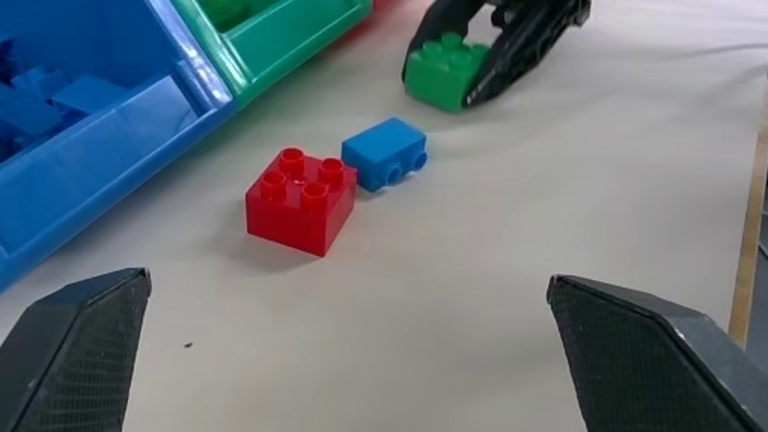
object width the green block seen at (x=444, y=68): 3.4 centimetres
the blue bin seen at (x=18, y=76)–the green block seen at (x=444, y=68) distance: 19.7 centimetres
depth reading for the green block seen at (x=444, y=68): 28.2 centimetres
